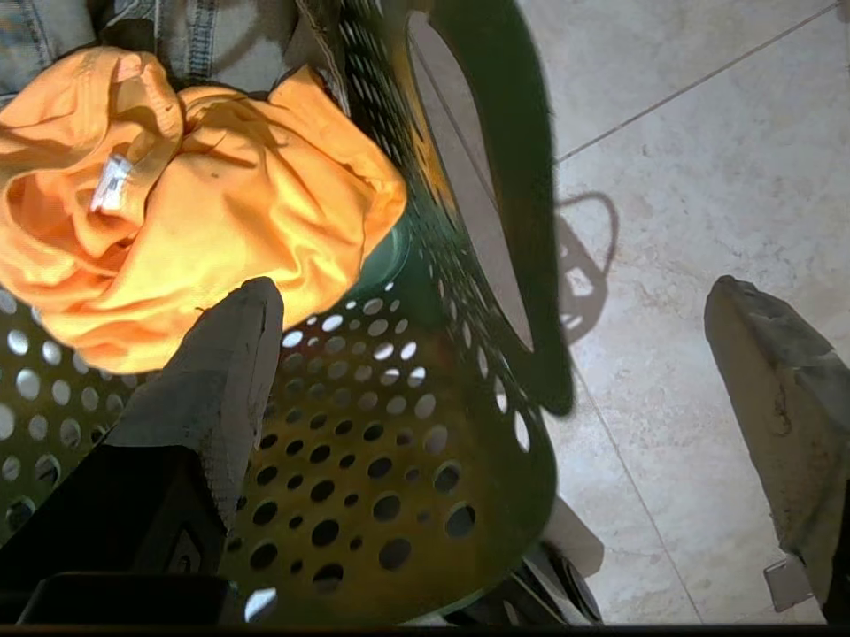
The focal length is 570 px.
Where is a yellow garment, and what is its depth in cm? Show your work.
Position in the image: (263, 195)
Opposite edges: (17, 295), (329, 99)
Apparent size = √((329 - 17)² + (295 - 99)²) = 368 px
Actual size ≈ 18.5 cm
Distance from the camera = focal length · actual size / apparent size = 570 · 18.5 / 368 = 28.7 cm
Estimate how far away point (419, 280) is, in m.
0.466
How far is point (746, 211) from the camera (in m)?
0.582
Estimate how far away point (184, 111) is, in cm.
30.7
